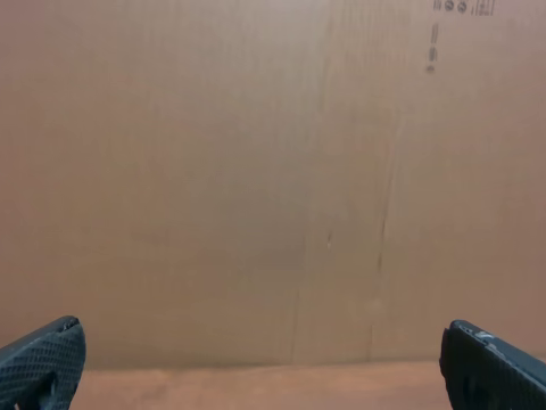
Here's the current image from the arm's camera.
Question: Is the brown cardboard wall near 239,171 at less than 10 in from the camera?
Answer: no

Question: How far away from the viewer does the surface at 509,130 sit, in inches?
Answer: 25.8

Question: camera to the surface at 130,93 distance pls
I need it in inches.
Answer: 21.2

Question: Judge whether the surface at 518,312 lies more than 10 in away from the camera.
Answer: yes

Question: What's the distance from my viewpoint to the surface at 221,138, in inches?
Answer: 22.4

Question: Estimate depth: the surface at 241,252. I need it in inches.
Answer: 23.8

